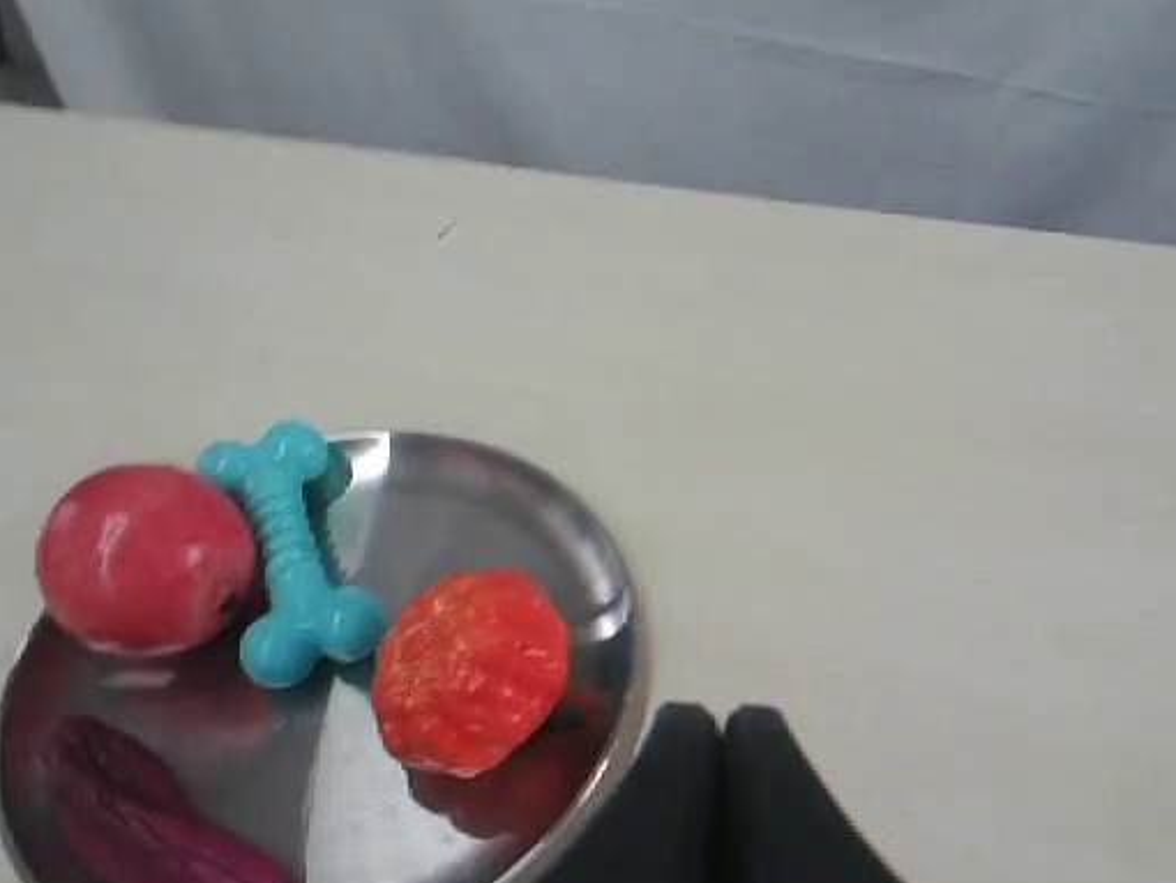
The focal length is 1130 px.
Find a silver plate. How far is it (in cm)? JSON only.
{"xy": [515, 492], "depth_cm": 53.1}
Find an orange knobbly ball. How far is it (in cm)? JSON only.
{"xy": [469, 669], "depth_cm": 41.2}
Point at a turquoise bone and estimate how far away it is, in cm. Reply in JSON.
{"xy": [298, 549], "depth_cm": 49.8}
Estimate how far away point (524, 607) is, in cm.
43.0
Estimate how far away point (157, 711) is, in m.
0.479
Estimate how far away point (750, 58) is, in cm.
104.8
